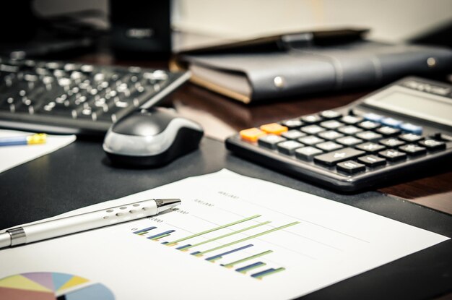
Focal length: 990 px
Input: Estimate depth: the computer mouse at x=151, y=138.
Output: about 81.6 centimetres
Input: Depth reading at the spot at x=198, y=140?
Output: about 87.8 centimetres
Input: Which is nearer to us in this shot, the spot at x=411, y=134 or the spot at x=159, y=239?
Output: the spot at x=159, y=239
